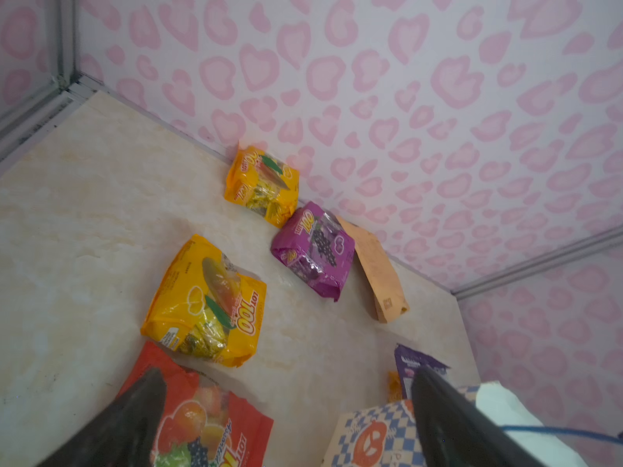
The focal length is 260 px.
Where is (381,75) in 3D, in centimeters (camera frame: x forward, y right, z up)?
(47.5, 12.1, 26.2)

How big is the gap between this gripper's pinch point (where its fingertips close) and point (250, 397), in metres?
0.341

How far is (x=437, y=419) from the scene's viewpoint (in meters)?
0.084

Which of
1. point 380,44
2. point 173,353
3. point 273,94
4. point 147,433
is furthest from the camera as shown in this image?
point 273,94

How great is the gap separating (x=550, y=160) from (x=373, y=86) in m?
0.412

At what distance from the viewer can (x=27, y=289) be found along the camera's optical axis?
0.272 metres

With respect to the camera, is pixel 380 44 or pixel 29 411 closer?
pixel 29 411

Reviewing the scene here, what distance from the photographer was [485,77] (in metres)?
0.482

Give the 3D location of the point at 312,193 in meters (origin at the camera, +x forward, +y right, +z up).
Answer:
(0.670, -0.003, 0.096)

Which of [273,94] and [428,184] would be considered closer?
[273,94]

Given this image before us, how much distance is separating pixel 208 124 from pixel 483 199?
0.663m

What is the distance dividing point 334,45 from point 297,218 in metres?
0.290

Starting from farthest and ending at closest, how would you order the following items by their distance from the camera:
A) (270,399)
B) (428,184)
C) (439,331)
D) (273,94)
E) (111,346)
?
(439,331), (428,184), (273,94), (270,399), (111,346)

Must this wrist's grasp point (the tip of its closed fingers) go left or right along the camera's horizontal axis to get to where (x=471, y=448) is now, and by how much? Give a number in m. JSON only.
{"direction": "right", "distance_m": 0.050}

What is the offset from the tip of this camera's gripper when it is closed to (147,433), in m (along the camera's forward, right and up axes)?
(-0.015, -0.042, -0.009)

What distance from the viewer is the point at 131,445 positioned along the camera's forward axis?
0.072m

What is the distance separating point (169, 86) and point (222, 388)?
502mm

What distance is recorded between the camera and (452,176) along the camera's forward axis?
628 mm

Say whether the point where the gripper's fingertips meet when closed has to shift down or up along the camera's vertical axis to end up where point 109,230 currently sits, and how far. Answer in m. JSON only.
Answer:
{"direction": "up", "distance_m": 0.055}

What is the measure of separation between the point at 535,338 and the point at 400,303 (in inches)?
18.62

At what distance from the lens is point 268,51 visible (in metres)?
0.444

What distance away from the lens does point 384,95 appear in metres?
0.500

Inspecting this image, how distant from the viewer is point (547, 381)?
735 millimetres

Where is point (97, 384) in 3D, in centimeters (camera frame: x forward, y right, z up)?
(27.6, -24.6, -16.2)

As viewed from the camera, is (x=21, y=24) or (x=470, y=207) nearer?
(x=21, y=24)

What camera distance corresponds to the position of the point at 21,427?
0.746 feet

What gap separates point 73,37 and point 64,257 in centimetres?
36.4
